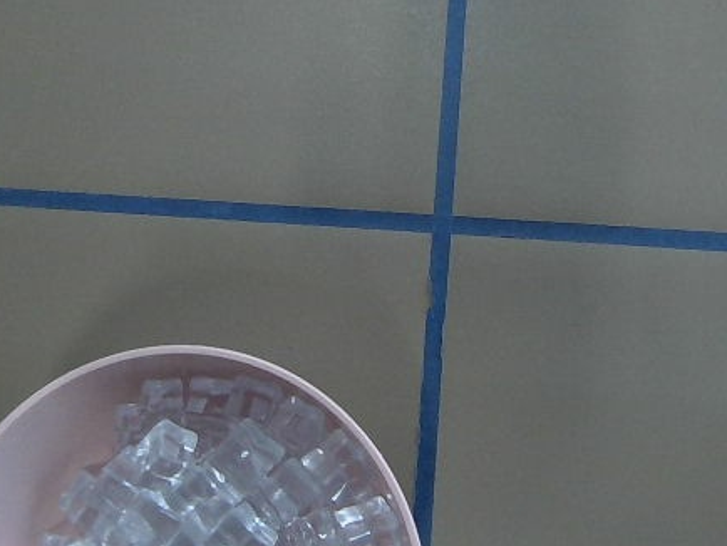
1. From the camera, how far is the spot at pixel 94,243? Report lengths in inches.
17 in
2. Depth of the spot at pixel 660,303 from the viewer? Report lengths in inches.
16 in
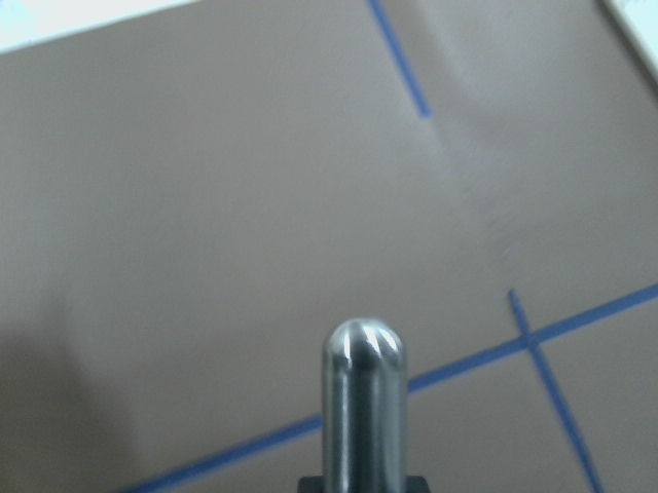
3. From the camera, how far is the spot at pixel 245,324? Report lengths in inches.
14 in
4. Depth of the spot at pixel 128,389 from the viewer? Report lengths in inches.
14 in
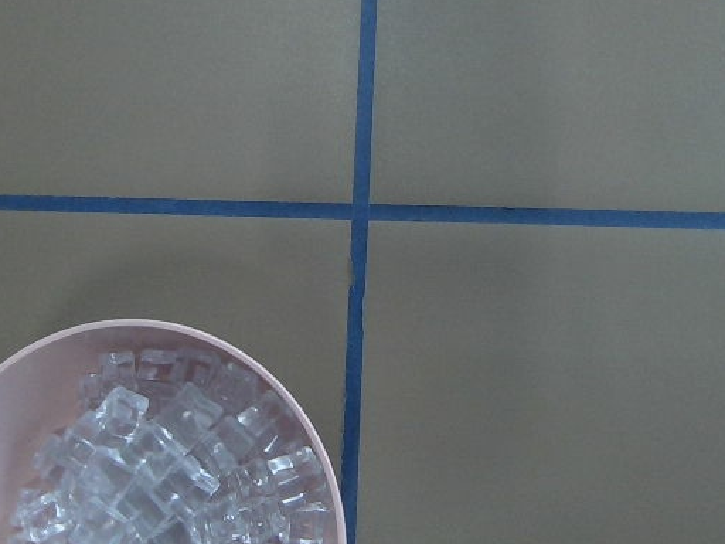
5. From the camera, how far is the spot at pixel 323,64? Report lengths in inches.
16 in
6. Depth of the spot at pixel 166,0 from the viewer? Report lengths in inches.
17 in
